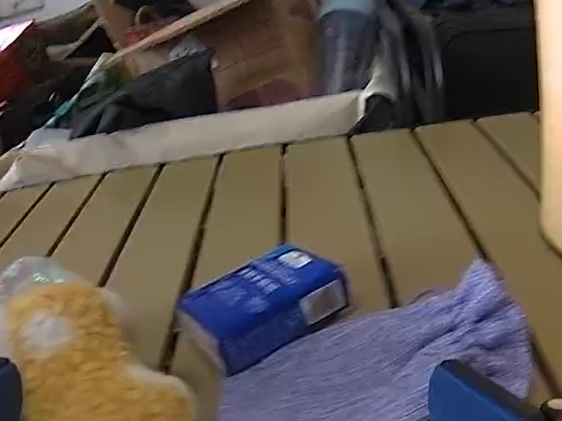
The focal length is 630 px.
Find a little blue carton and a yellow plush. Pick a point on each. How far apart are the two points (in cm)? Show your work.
Little blue carton: at (269, 305), depth ≈ 29.7 cm
Yellow plush: at (101, 385), depth ≈ 21.3 cm
Gap in the image plane ≈ 6.7 cm
Depth gap = 29.7 - 21.3 = 8.4 cm
Total distance = √(gap in the image plane² + depth gap²) = √(6.7² + 8.4²) = 10.7 cm
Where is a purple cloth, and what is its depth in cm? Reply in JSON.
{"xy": [361, 385], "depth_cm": 24.5}
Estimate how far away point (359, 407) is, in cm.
22.7
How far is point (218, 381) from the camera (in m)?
0.297
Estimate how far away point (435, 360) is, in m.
0.225
